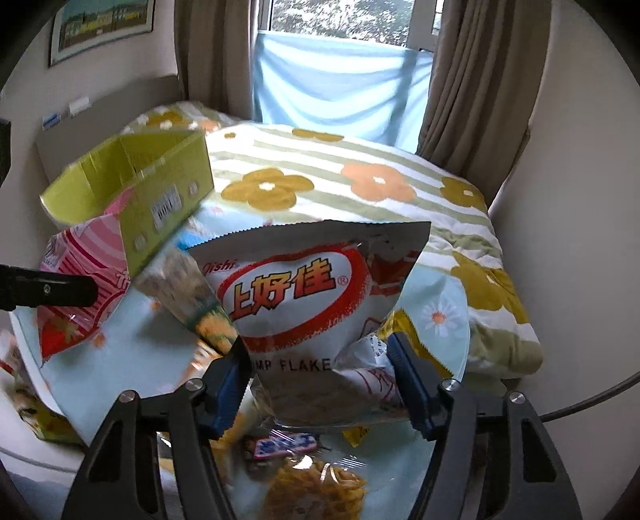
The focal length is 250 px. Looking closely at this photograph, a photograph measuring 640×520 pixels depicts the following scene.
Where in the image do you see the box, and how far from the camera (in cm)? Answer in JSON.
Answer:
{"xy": [159, 192], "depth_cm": 26.9}

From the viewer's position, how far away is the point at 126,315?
0.789 feet

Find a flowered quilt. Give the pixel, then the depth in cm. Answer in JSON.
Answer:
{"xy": [360, 180], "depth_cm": 84.1}

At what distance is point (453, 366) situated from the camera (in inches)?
8.63

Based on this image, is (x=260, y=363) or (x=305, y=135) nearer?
(x=260, y=363)

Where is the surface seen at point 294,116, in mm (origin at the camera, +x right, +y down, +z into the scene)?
(-171, -1008, 1352)

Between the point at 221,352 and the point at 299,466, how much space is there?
0.12 m

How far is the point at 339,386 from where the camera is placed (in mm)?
82

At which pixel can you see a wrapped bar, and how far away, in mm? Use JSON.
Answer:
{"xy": [288, 440], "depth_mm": 173}

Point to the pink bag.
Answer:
(88, 272)

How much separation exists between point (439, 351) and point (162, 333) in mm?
322

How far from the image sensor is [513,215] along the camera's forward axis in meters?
0.84

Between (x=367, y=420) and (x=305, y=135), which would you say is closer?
(x=367, y=420)

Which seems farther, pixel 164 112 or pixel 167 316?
pixel 164 112

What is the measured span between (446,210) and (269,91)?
1330 mm

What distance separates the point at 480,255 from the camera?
0.64 metres

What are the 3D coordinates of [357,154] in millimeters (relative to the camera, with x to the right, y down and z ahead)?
(159, -508, 964)

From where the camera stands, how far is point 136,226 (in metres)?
0.25

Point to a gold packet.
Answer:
(404,327)

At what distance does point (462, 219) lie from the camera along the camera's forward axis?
75.7cm

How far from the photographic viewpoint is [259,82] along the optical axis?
121.2 cm

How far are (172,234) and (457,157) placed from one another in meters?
1.32
